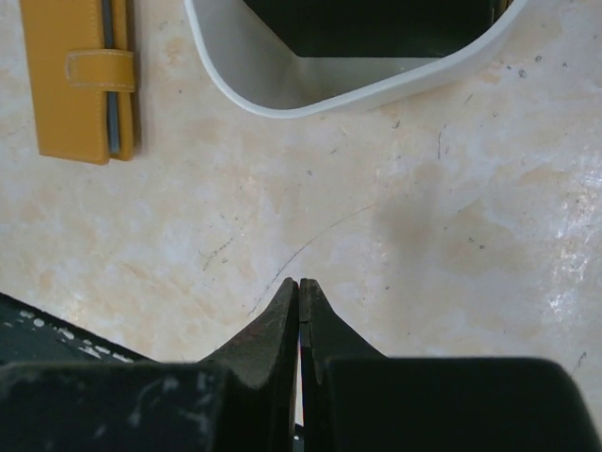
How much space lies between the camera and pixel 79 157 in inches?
9.77

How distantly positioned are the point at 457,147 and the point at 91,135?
0.201m

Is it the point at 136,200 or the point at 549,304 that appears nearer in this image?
the point at 549,304

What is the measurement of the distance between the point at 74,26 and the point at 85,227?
0.431 ft

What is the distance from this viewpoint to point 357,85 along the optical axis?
193 mm

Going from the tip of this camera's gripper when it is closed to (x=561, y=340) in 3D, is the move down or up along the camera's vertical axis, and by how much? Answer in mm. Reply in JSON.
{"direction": "down", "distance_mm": 31}

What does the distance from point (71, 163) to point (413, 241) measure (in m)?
0.235

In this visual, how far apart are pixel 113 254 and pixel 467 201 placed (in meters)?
0.233

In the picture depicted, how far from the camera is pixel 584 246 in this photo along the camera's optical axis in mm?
169

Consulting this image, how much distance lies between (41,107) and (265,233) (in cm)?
16.3

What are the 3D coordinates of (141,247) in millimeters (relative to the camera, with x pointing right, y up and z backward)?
(-106, -14, -274)

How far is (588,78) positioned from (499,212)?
0.203 ft

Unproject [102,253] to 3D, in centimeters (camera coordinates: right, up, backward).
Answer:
(-14.0, -2.0, -29.0)

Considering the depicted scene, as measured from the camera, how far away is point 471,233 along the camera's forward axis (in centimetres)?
18.6

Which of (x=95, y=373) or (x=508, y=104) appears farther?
(x=508, y=104)

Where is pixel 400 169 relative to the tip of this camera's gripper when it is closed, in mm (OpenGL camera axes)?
(47, 49, -44)

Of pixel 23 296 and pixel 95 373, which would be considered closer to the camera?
pixel 95 373

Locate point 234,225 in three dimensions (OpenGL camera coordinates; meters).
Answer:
(-0.039, 0.000, -0.239)

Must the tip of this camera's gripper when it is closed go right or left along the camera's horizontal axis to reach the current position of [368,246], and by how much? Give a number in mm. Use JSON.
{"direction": "right", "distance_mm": 34}

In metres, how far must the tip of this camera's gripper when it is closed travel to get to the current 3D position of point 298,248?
0.077

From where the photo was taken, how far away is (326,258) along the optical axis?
0.220 m

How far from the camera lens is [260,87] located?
0.141m

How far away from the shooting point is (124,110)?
0.775ft

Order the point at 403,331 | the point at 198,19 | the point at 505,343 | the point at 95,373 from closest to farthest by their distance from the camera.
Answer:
the point at 95,373 < the point at 198,19 < the point at 505,343 < the point at 403,331

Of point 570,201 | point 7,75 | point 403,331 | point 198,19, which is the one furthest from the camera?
point 7,75

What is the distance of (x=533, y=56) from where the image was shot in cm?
16.1

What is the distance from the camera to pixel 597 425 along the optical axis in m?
0.182
